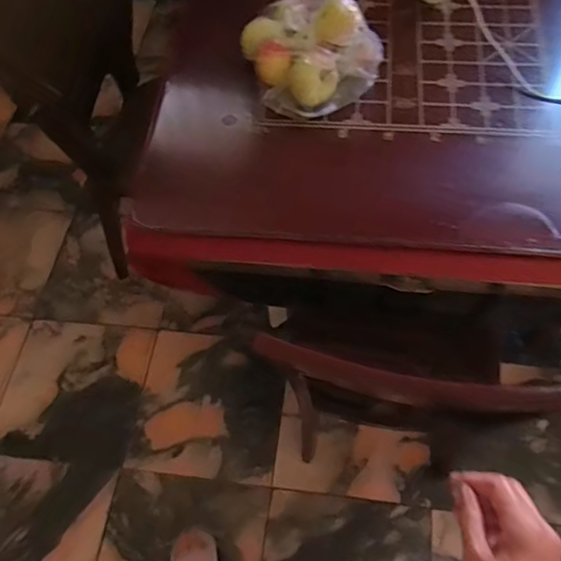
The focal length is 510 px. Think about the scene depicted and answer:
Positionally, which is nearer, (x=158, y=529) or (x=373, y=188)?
(x=373, y=188)

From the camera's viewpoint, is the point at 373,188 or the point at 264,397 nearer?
the point at 373,188

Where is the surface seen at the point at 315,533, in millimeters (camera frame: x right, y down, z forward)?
(90, 656, 1315)

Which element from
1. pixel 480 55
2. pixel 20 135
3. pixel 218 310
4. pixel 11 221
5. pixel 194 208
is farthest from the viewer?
pixel 20 135

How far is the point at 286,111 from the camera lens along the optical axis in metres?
0.930

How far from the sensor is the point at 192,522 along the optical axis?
1340mm

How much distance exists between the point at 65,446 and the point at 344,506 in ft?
2.723

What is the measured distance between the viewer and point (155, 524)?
1351 mm

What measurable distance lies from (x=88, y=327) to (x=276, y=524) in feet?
2.863

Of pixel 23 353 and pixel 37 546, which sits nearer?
pixel 37 546

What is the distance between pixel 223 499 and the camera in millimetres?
1367

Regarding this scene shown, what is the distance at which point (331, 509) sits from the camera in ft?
4.407

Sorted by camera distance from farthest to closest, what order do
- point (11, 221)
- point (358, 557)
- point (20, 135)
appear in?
point (20, 135), point (11, 221), point (358, 557)

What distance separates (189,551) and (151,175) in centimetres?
92.7

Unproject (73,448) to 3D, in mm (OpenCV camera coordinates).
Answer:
(-605, 492, 1498)

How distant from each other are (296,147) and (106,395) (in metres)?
1.038

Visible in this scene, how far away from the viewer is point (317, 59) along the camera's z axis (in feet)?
2.900

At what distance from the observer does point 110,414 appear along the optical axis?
1536mm

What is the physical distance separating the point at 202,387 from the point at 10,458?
582mm

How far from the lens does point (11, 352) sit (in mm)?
1655

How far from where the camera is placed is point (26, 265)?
1898mm

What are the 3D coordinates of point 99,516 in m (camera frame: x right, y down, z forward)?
(-0.492, 0.640, 1.390)

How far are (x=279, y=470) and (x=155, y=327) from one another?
602mm
